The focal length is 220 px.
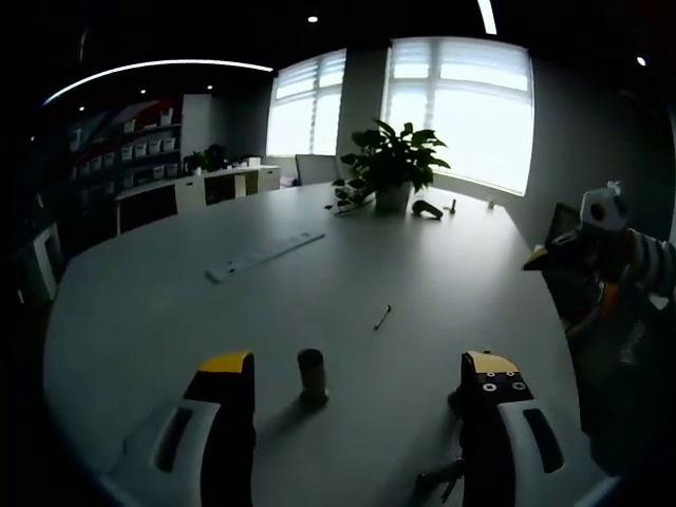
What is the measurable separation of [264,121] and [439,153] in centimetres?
334.4

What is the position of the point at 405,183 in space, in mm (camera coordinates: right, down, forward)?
(192, -286, 800)

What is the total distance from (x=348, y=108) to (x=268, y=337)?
3069 millimetres

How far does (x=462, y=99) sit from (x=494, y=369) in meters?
2.681

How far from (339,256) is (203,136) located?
5229 mm

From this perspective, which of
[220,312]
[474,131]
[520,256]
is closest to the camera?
[220,312]

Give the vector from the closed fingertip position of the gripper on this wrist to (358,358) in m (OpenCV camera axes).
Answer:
(0.001, 0.051, 0.113)

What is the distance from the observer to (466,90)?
5.546 feet

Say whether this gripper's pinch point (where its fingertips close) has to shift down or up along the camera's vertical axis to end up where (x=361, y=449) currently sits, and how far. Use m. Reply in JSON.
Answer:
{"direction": "down", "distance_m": 0.097}

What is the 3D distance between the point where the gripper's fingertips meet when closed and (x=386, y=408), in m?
0.102

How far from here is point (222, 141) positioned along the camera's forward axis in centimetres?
398.8

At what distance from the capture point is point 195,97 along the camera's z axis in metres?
2.978

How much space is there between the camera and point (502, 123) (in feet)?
5.337

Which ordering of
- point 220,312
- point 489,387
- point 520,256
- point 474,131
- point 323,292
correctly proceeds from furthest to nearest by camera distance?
point 474,131
point 520,256
point 323,292
point 220,312
point 489,387

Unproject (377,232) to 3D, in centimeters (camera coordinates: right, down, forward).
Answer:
(6.3, -7.0, 60.0)

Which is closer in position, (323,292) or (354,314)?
(354,314)

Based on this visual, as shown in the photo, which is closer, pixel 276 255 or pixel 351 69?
pixel 276 255

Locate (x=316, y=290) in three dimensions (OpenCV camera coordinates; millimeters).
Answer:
(-57, 49, 336)

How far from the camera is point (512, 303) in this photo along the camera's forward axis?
0.337 m

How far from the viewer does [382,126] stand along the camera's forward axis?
740 millimetres

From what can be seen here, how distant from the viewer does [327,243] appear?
50.5cm

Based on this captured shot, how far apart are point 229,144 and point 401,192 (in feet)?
17.193

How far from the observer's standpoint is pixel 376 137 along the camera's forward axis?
732 mm

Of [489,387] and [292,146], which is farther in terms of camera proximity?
[292,146]

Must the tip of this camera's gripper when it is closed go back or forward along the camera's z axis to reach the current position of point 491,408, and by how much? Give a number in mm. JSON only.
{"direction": "back", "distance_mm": 59}

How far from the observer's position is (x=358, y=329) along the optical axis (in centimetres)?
27.2

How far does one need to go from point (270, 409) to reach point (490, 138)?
102.31 inches
